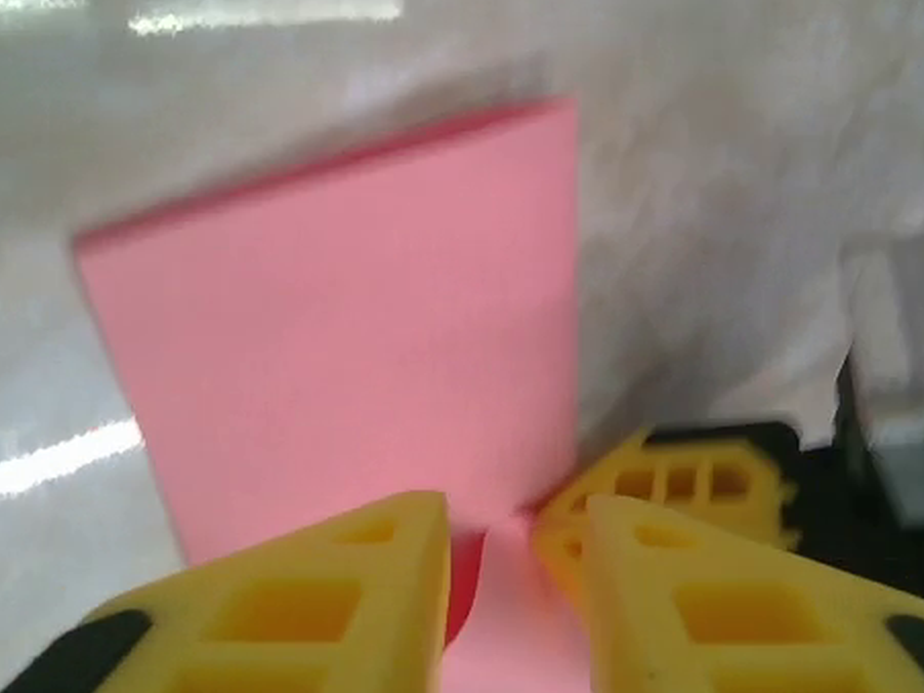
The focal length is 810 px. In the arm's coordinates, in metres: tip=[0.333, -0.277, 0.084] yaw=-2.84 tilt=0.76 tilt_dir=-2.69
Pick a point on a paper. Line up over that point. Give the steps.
Paper: at (361, 312)
Going straight down, the gripper lands at: (253, 336)
Gap right in the picture ~ 0.022 m
Gap up in the picture ~ -0.001 m
Picture right, in the arm's axes = (cos(yaw), sin(yaw)) = (cos(-2.84), sin(-2.84)) = (-0.955, -0.297)
Picture up, in the arm's axes = (-sin(yaw), cos(yaw)) = (0.297, -0.955)
Move = gap right * picture right + gap up * picture up = 0.022 * (-0.955, -0.297) + (-0.001) * (0.297, -0.955) = (-0.021, -0.006) m
Target = tip + move = (0.333, -0.277) + (-0.021, -0.006) = (0.312, -0.283) m
Length of the move = sqrt((-0.021)**2 + (-0.006)**2) = 0.022 m
Lined up already (within 0.02 m)? 0.022 >= 0.02, so no
